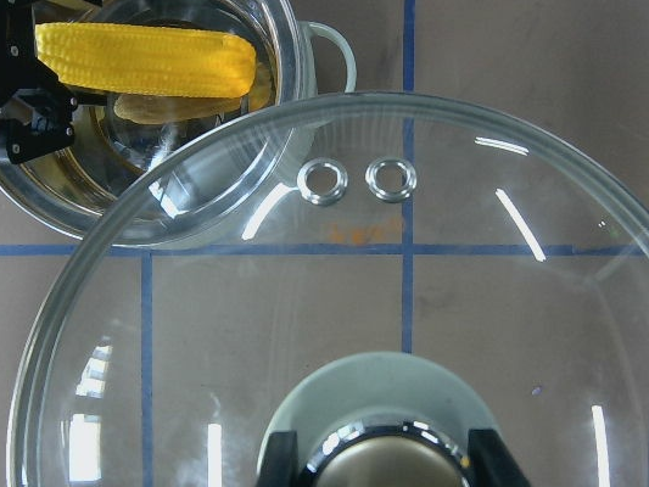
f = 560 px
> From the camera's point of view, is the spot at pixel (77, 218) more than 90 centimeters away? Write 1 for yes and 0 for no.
0
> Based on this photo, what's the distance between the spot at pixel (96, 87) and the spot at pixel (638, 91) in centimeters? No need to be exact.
46 centimeters
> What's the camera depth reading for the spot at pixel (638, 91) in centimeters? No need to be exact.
50 centimeters
